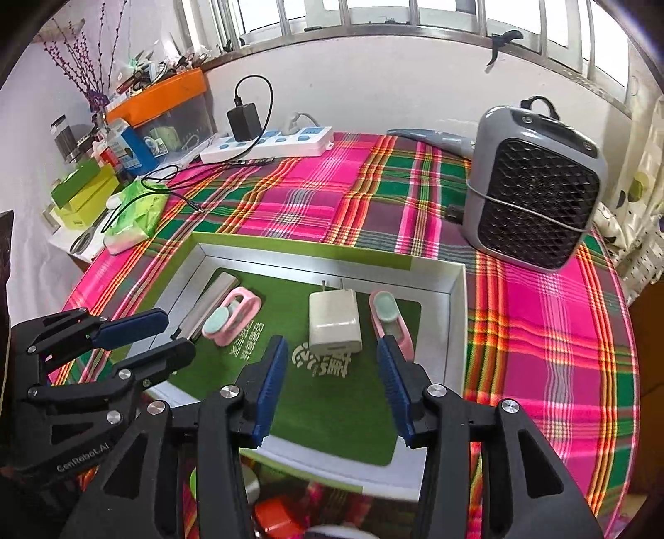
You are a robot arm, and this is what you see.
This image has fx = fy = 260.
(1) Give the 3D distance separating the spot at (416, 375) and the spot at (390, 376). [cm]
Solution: 1.2 centimeters
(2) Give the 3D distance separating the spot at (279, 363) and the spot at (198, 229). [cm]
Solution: 24.2 centimeters
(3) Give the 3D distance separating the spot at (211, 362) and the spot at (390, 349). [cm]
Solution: 13.8 centimeters
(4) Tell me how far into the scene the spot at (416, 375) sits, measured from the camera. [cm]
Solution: 8.6 centimeters
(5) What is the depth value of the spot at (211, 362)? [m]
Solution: 0.171 meters
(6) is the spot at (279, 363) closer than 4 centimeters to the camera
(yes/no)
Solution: no
